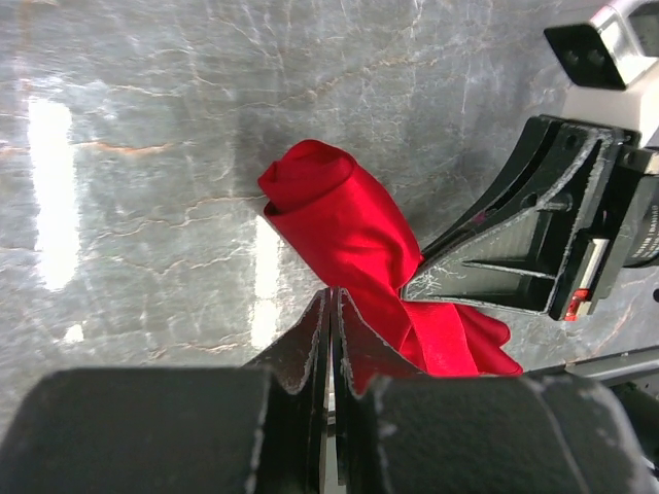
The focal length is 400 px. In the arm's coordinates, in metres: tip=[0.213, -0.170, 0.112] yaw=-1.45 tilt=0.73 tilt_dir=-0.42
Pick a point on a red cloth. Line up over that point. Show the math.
Red cloth: at (335, 213)
Spot straight below the gripper: (259, 237)
Offset right in the image: about 0.020 m
Offset up in the image: about 0.024 m
Image right, in the arm's axes = (cos(yaw), sin(yaw)) = (cos(-1.45), sin(-1.45)) = (0.121, -0.993)
Image up, in the arm's axes = (-sin(yaw), cos(yaw)) = (0.993, 0.121)
Move = offset right * image right + offset up * image up = 0.020 * (0.121, -0.993) + 0.024 * (0.993, 0.121) = (0.026, -0.017) m
New position = tip + move = (0.213, -0.170) + (0.026, -0.017) = (0.239, -0.187) m
Length of the move = sqrt(0.026^2 + (-0.017)^2) = 0.031 m
Lined up already (within 0.02 m)? 0.031 >= 0.02, so no
